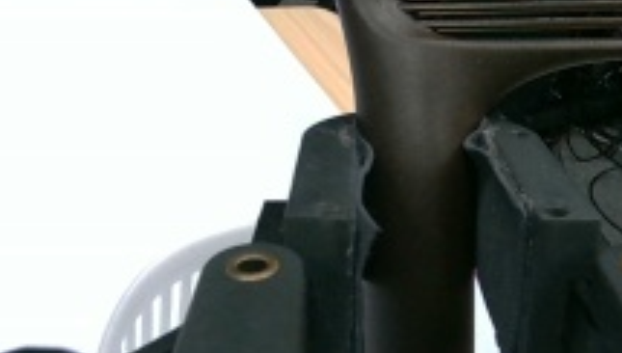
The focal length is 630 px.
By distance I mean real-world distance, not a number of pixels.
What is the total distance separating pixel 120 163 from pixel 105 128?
29 mm

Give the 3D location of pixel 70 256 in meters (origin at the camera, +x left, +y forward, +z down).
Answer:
(0.103, 0.285, 0.034)

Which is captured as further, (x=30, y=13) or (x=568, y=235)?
(x=30, y=13)

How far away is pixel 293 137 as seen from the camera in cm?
38.3

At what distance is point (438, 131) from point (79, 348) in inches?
8.25

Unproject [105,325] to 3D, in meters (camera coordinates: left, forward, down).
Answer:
(0.079, 0.257, 0.058)

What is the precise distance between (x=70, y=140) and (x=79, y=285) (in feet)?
0.31

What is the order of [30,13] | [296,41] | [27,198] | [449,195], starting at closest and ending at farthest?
[449,195]
[27,198]
[30,13]
[296,41]

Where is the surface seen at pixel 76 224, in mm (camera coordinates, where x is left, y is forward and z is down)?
(106, 299, 21)

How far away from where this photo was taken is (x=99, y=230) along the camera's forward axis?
29.9 centimetres

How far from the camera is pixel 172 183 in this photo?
33.1 cm

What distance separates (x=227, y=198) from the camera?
33.3 cm

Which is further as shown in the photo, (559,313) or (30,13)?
(30,13)

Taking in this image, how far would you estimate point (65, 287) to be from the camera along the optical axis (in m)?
0.27

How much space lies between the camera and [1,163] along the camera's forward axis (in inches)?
12.37

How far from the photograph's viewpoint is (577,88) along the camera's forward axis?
67.55 inches

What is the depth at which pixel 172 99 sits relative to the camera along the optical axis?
0.38 m

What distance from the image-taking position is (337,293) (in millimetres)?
74

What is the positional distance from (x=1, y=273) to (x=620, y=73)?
185.9 centimetres

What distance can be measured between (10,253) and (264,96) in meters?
0.18

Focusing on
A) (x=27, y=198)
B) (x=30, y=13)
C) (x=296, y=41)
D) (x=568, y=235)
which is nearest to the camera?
(x=568, y=235)

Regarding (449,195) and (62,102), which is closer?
(449,195)

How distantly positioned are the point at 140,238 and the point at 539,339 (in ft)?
0.82
